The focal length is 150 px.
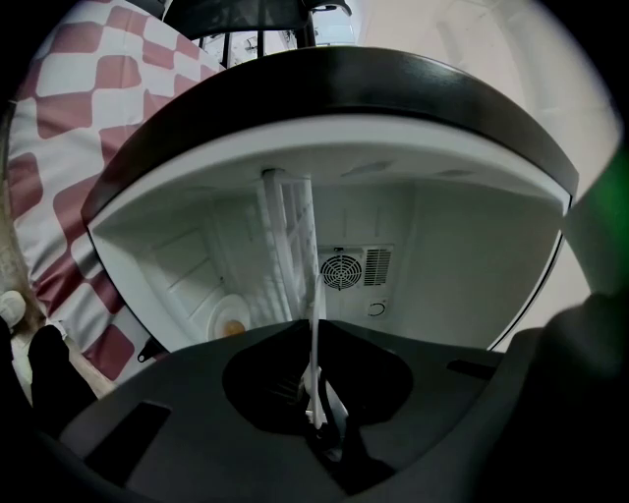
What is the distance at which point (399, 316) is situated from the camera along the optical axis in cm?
27.9

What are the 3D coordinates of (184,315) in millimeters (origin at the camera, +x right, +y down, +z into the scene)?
(-209, 106, 182)

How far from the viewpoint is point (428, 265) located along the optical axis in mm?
196

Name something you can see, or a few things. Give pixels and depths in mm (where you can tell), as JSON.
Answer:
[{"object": "round fan vent", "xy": [340, 270], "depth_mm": 276}, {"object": "thin white round plate", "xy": [315, 295]}]

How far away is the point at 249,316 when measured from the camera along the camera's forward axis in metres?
0.339

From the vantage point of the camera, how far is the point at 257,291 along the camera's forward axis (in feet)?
1.088

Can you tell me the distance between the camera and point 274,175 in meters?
0.069

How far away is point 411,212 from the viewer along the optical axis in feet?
0.733

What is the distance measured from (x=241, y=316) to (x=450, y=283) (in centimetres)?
38.7

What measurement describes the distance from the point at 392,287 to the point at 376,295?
38 millimetres

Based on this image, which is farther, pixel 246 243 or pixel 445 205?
pixel 246 243

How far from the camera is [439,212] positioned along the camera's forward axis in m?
0.166

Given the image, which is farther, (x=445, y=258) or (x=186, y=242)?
(x=186, y=242)

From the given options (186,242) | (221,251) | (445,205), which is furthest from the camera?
(221,251)

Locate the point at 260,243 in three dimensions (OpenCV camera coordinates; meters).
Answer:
(-0.101, -0.013, 0.274)

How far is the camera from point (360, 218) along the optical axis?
0.238 metres

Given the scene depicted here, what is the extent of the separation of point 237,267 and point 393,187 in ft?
1.113

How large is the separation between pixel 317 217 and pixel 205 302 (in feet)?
0.839
